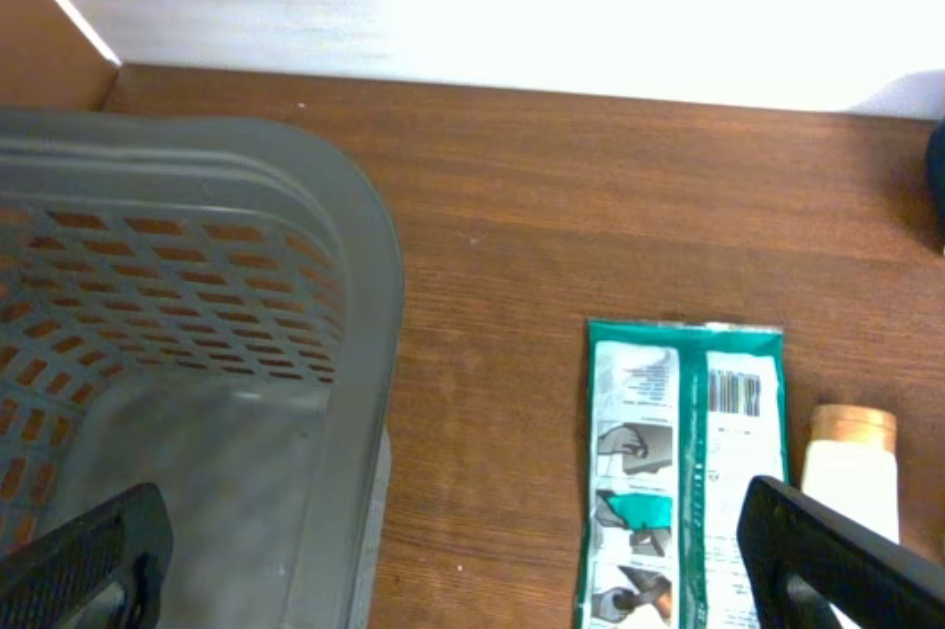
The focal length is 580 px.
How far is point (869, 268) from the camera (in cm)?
47.0
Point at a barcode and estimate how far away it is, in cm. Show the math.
Location: (735, 387)
Endpoints: (710, 391), (758, 395)
Size in pixels = √((758 - 710)² + (395 - 391)²) = 48 px
Real size ≈ 3.4 cm
Distance from the camera = focal length × real size / size in pixels = 580 × 3.4 / 48 = 41.1 cm
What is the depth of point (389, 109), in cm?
56.1
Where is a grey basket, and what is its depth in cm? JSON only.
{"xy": [145, 264], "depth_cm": 27.3}
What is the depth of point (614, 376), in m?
0.433
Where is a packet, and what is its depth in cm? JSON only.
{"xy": [689, 380], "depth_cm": 42.3}
